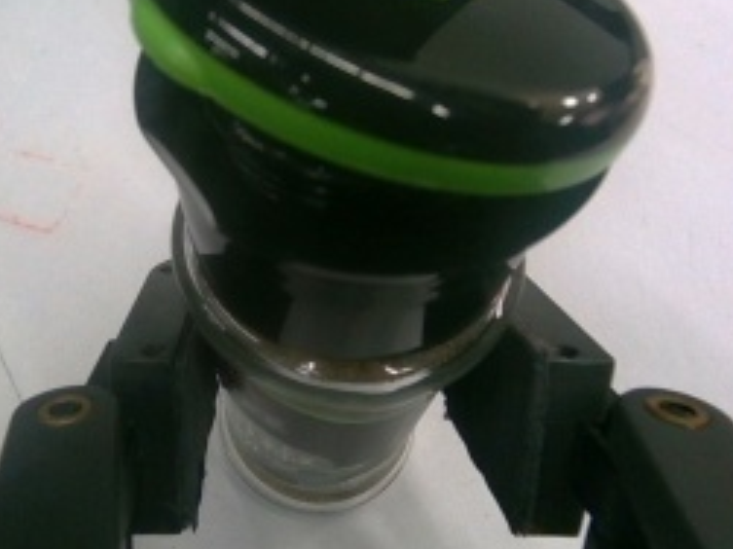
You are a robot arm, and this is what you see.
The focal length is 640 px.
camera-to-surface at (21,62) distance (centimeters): 18.9
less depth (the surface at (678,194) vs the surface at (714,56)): surface at (678,194)
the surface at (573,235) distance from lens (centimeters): 17.8
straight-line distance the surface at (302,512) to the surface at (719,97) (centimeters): 17.6
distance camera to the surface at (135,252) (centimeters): 16.0
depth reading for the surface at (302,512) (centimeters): 13.4
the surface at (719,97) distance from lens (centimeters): 21.0
